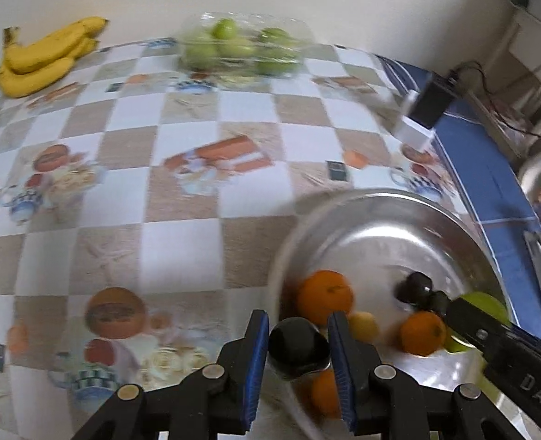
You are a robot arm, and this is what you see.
A straight line from the steel bowl @ (383, 214) to the dark fruit @ (297, 345) would be 17.0 centimetres long.
The small yellowish fruit @ (364, 325) sits 18.5 centimetres from the camera.
The distance from the camera to the steel bowl @ (383, 214) is 24.4 centimetres.
The distance from the small yellowish fruit @ (364, 325) to the surface at (323, 253) is 6.8 centimetres.
From the viewpoint of this photo, the surface at (323, 253) is 22.7 centimetres away.
Looking through the camera, the dark fruit @ (297, 345) is about 11.3 centimetres away.
Seen from the camera, the surface at (114, 97) lies at a depth of 30.8 centimetres.
